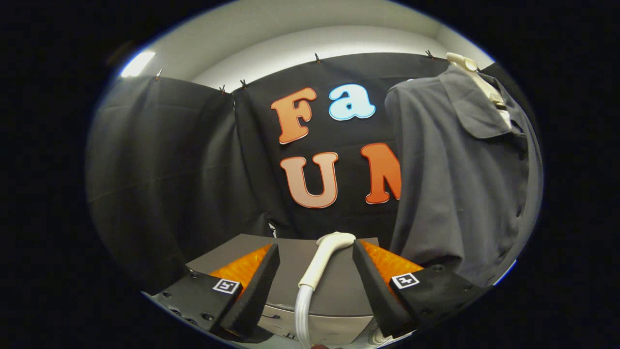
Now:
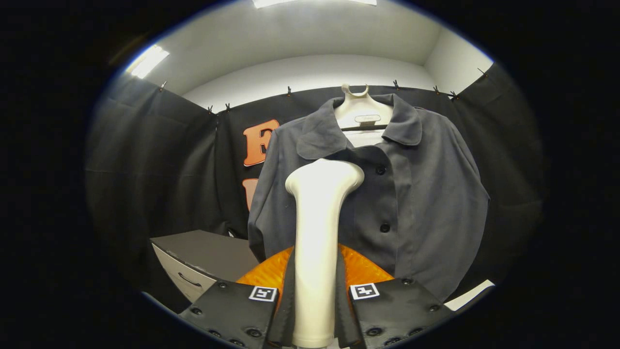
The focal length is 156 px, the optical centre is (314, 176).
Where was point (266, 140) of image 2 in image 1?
[303, 111]
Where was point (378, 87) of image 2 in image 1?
[415, 56]
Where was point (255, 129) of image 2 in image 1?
[287, 101]
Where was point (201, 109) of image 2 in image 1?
[211, 90]
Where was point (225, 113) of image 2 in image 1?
[242, 90]
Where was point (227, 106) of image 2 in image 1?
[243, 83]
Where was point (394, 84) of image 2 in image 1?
[427, 54]
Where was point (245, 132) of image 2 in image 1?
[273, 105]
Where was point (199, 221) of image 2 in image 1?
[234, 218]
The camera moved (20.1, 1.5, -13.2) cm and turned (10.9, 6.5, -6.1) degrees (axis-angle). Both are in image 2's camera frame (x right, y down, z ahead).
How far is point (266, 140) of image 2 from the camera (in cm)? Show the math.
In image 1: (303, 111)
Lens distortion: too large to triangulate
Depth by eye ≈ 97.0 cm
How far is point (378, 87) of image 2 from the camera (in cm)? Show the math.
In image 1: (415, 56)
Lens distortion: too large to triangulate
Depth by eye ≈ 82.6 cm
